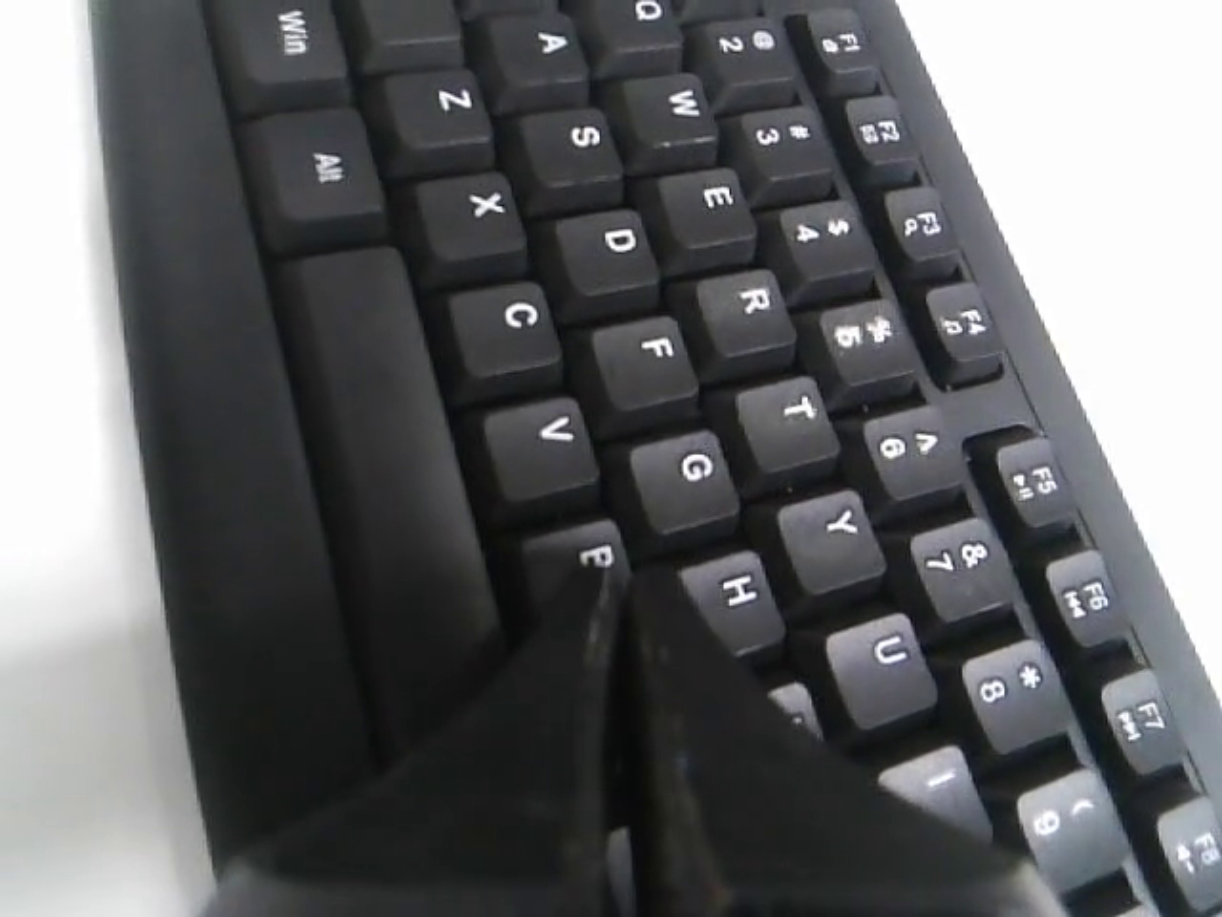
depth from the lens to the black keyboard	13.8 centimetres.
